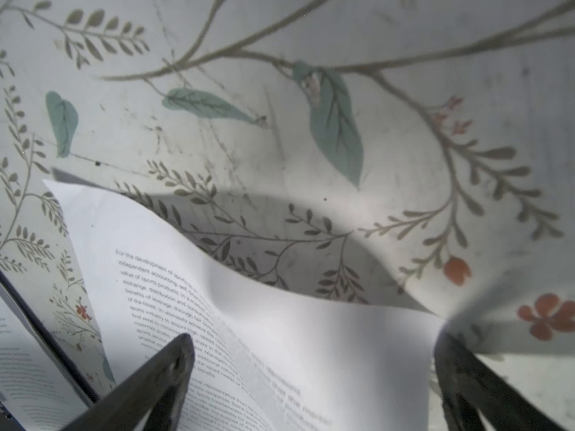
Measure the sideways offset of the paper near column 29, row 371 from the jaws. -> Approximately 0.289 metres left.
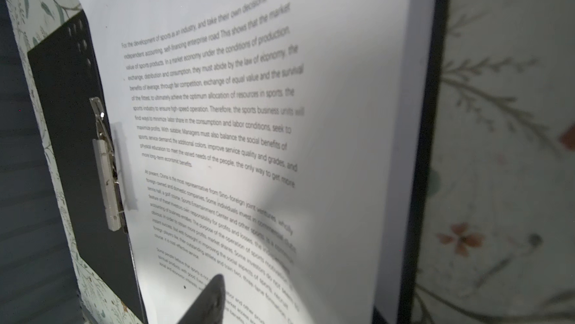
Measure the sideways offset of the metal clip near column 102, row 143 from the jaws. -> Approximately 0.130 metres left.
